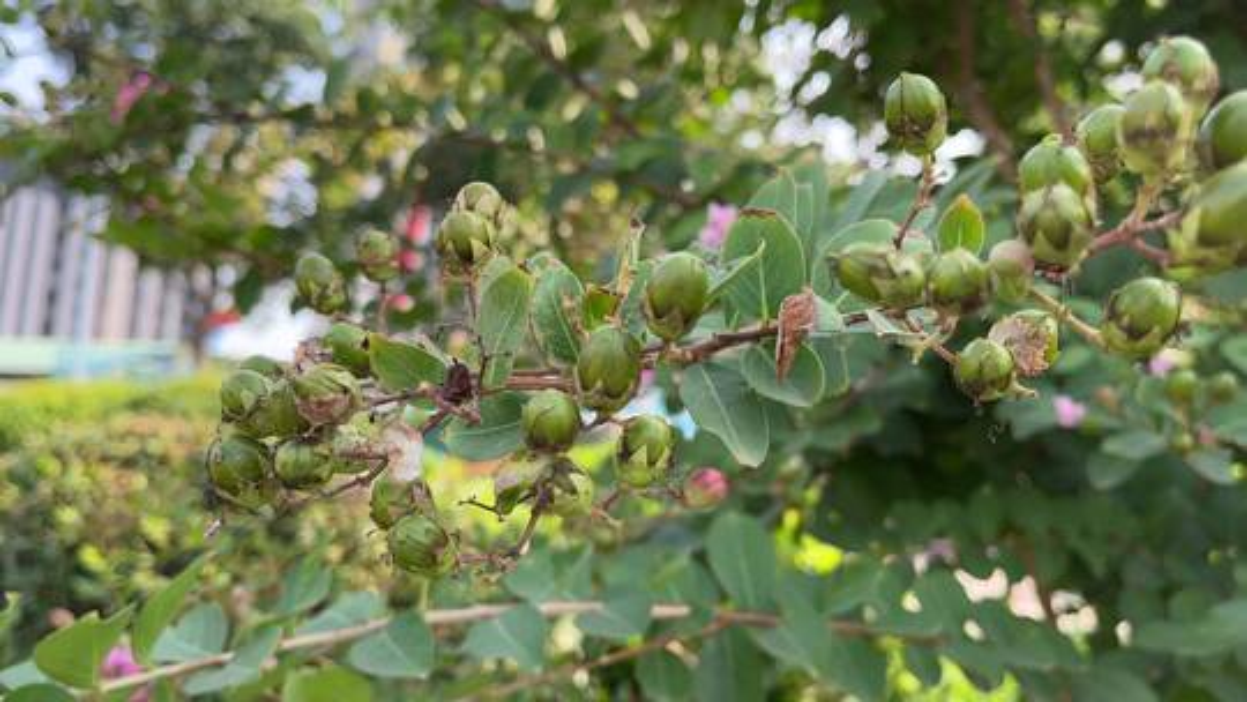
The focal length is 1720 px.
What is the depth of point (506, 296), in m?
0.263
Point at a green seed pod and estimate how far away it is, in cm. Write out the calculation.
Pixel: (880, 275)
Edges: (832, 257), (924, 289)
Apparent size = sqrt((924 - 832)^2 + (289 - 257)^2) = 97 px
Physical size: about 1.4 cm
Depth = focal length * physical size / apparent size = 1720 * 1.4 / 97 = 24.8 cm
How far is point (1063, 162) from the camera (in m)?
0.237
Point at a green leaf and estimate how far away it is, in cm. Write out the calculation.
Pixel: (502, 317)
Edges: (495, 386), (506, 259)
Apparent size = sqrt((506 - 495)^2 + (386 - 259)^2) = 127 px
Physical size: about 2.0 cm
Depth = focal length * physical size / apparent size = 1720 * 2.0 / 127 = 27.1 cm
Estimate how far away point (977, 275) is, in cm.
24.1
